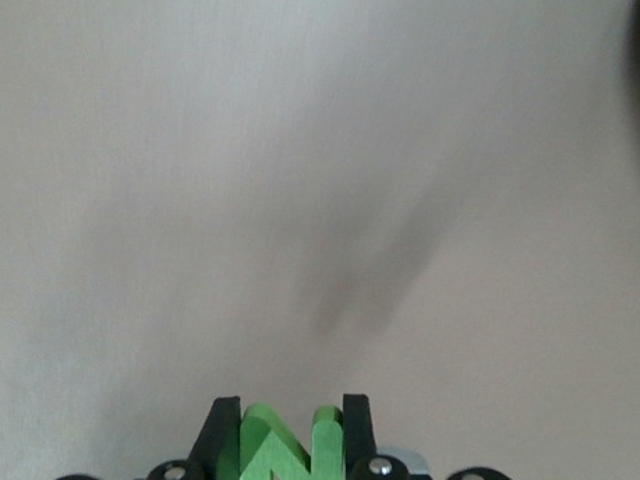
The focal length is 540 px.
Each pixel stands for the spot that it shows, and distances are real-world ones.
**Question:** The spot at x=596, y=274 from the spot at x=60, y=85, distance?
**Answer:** About 0.227 metres.

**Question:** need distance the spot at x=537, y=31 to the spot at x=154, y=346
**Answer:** About 0.196 metres.

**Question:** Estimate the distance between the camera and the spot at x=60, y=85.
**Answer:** About 0.193 metres.

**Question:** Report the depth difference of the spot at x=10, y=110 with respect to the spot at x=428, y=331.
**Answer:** About -0.033 metres.

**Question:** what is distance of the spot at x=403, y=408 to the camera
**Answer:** About 0.230 metres.

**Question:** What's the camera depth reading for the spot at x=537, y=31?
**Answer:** About 0.210 metres.

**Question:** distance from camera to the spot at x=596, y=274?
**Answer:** About 0.230 metres.

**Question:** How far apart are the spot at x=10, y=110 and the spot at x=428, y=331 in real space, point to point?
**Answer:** About 0.181 metres.

